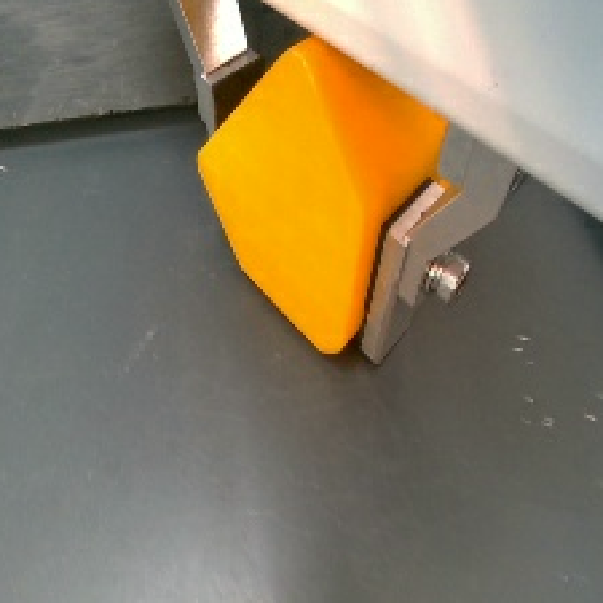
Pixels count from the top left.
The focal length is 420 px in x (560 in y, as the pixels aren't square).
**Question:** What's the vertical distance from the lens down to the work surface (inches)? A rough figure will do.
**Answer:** 5in

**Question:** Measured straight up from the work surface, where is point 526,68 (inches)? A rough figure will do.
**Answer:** 3in

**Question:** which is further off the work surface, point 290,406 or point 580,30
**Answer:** point 580,30

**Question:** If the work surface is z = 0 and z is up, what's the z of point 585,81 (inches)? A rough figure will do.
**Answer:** 3in

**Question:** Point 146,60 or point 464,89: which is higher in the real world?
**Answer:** point 464,89

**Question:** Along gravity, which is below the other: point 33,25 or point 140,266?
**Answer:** point 140,266

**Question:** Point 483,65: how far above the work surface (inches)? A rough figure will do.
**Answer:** 3in

